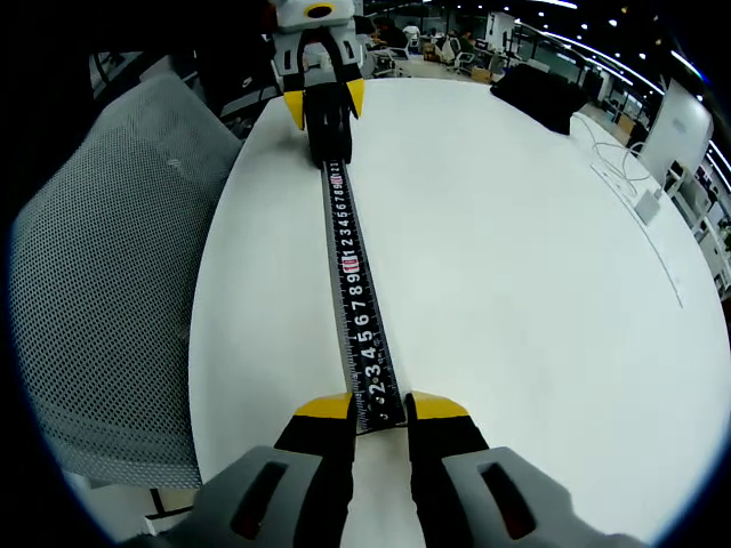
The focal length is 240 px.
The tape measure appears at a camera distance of 0.130 metres.
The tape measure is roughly 0.026 metres across.
